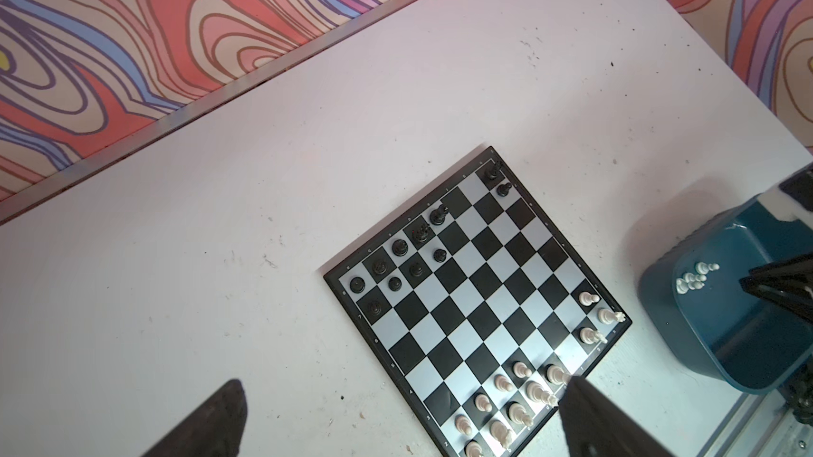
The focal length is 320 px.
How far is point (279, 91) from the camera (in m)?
0.447
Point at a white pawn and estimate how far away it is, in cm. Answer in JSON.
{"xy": [463, 423], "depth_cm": 34.7}
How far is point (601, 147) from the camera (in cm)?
48.8
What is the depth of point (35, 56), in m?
0.304
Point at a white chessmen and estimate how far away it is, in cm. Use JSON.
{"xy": [520, 368], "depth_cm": 37.2}
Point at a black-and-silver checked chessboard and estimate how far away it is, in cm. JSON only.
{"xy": [489, 311], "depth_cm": 39.1}
